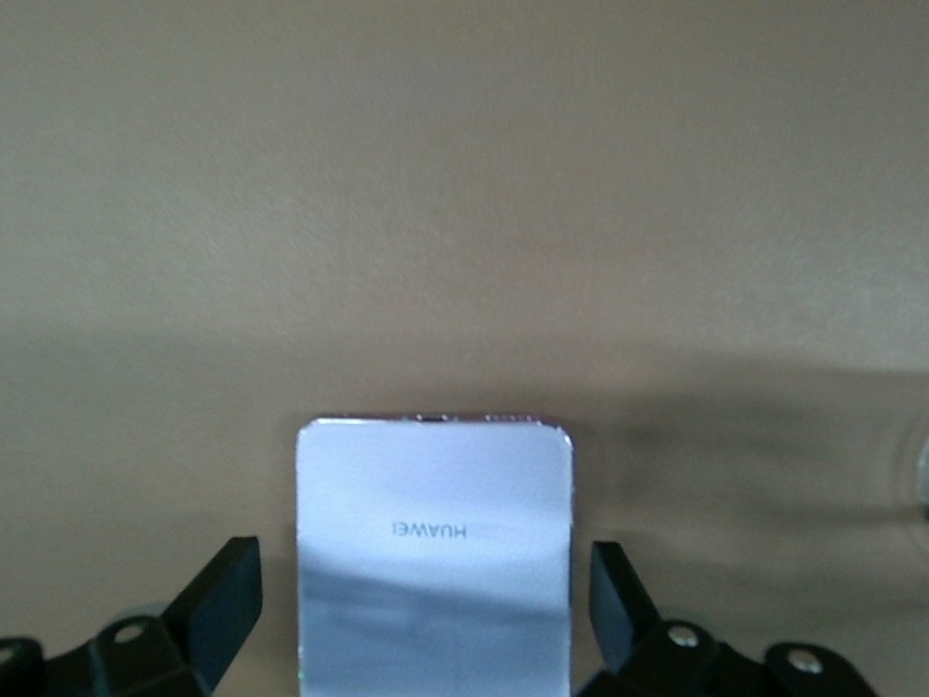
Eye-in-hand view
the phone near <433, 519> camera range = 146 mm.
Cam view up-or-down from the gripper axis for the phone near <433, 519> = Up.
